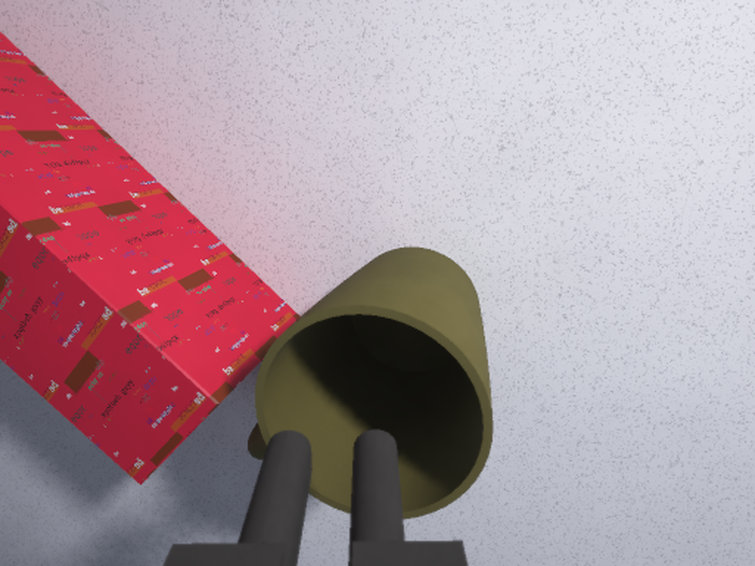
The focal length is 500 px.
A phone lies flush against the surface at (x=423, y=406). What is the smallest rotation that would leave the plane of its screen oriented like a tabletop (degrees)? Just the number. 86
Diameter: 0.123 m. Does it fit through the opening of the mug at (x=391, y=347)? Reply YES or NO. NO.
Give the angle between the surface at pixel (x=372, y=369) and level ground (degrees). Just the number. 86
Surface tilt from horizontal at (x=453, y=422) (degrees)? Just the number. 87
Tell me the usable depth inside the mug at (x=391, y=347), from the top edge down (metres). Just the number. 0.104
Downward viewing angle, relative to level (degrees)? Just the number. 69
